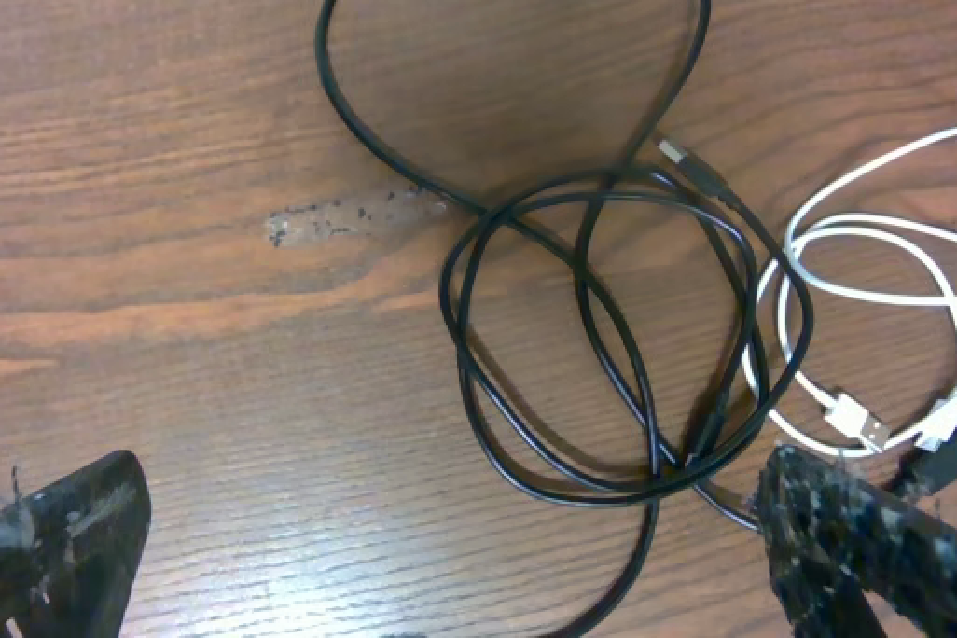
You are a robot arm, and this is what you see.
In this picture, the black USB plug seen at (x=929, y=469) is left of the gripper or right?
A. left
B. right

B

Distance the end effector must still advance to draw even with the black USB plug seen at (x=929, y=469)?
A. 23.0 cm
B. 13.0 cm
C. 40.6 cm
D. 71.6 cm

B

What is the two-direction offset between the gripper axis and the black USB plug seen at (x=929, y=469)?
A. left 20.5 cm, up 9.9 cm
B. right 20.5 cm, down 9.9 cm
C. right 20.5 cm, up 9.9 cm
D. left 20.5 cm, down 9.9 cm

B

